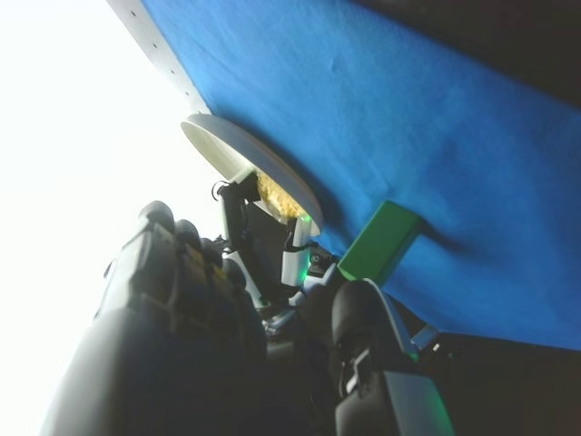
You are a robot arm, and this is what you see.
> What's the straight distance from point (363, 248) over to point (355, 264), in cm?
About 1.0cm
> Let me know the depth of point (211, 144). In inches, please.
About 13.6in
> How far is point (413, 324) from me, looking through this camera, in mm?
About 491mm
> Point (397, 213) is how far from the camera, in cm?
About 17.8cm
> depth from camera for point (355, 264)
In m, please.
About 0.174m
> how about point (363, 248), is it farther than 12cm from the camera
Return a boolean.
True
